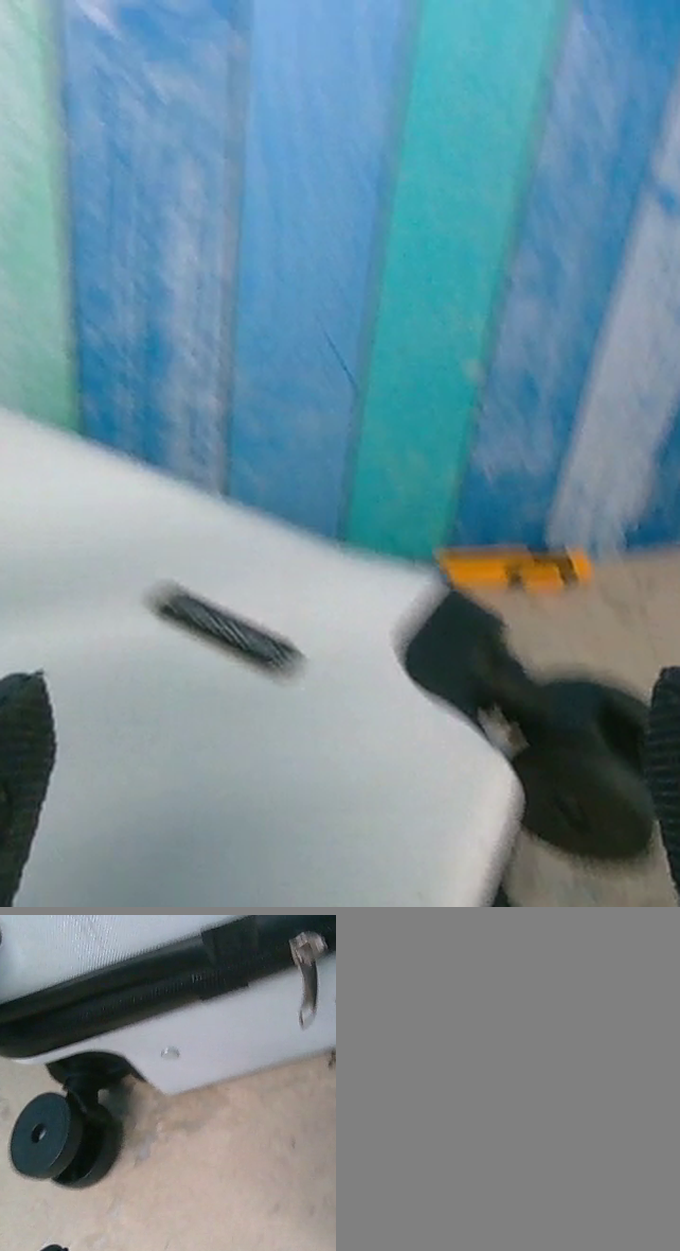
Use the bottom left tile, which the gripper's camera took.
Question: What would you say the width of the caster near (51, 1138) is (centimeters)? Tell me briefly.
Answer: The real-world width of the caster near (51, 1138) is close to 7.2 centimetres.

